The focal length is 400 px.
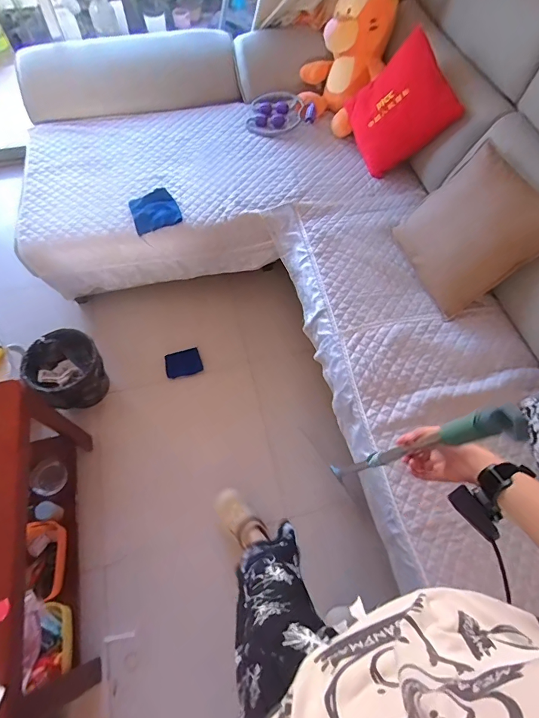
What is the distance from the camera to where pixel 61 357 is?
1.417 metres

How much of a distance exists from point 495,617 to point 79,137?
2.023 metres

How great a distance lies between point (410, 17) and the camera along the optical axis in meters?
1.556

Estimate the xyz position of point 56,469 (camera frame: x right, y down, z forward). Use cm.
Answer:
(-66.3, 34.5, 124.1)

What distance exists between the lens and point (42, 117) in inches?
70.71

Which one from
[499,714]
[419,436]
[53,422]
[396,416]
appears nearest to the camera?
[499,714]

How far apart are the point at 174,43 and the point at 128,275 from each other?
124.8cm

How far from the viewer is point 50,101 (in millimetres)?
1800

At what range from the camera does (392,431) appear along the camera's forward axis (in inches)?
42.46

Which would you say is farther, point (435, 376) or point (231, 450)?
point (231, 450)

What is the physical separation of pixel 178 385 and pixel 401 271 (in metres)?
0.940

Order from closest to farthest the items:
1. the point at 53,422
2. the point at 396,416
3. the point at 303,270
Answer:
1. the point at 396,416
2. the point at 53,422
3. the point at 303,270

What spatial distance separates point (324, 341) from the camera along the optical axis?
123.4cm

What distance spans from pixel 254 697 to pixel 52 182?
5.666 feet

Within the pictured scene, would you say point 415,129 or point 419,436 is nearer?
point 419,436

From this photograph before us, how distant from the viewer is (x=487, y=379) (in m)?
1.141

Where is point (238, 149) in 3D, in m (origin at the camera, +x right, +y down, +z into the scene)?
(-0.127, -0.867, 1.649)

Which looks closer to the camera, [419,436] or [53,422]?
[419,436]

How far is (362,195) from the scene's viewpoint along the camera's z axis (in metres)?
1.530

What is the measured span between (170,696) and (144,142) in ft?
6.491

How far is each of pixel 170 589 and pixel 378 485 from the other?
78.1 cm

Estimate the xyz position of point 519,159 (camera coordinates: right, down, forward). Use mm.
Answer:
(748, -598, 1193)

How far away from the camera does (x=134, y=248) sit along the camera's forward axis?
4.656 feet
